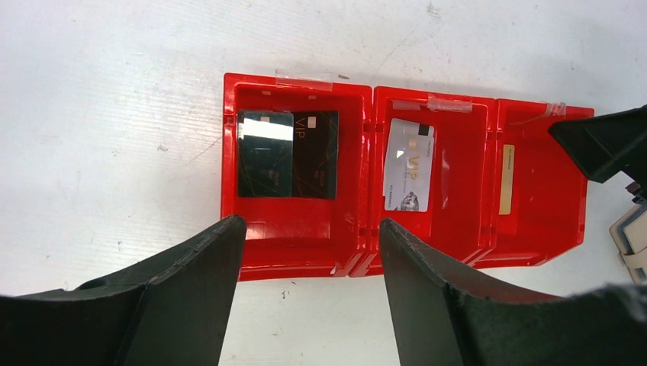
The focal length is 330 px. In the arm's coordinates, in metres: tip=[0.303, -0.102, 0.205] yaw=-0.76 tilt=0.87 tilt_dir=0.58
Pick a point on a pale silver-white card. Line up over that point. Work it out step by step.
Pale silver-white card: pixel (410, 165)
Spot straight below the gripper: (269, 194)
Offset right in the picture ≈ 0.157 m
Offset up in the picture ≈ 0.032 m
Picture right, in the arm's axes = (cos(yaw), sin(yaw)) = (cos(-0.76), sin(-0.76)) = (0.725, -0.689)
Picture up, in the arm's axes = (-sin(yaw), cos(yaw)) = (0.689, 0.725)
Move = offset right × picture right + offset up × picture up = 0.157 × (0.725, -0.689) + 0.032 × (0.689, 0.725) = (0.136, -0.085) m
Target = tip + move = (0.303, -0.102) + (0.136, -0.085) = (0.439, -0.187) m
Length of the move = √(0.136² + (-0.085)²) = 0.160 m
Lined up to begin with (within 0.02 m)? 0.160 ≥ 0.02, so no
